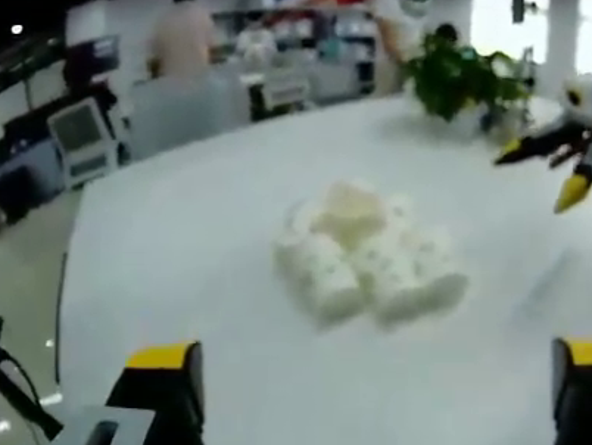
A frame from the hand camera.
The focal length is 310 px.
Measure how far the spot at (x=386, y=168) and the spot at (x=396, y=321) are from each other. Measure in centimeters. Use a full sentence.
distance from the spot at (x=386, y=168) to the spot at (x=396, y=321) is roughly 42.5 centimeters
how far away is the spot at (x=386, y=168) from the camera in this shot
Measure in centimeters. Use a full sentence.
The z-distance from the camera to the spot at (x=386, y=168) is 66.6 centimeters.
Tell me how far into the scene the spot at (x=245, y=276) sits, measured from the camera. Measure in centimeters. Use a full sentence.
The spot at (x=245, y=276) sits 42.7 centimeters from the camera.
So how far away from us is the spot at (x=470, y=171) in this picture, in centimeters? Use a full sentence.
From the viewpoint of this photo, the spot at (x=470, y=171) is 60.8 centimeters away.
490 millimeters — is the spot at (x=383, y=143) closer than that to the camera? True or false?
false
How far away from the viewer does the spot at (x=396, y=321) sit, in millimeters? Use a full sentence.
The z-distance from the camera to the spot at (x=396, y=321) is 320 millimeters.
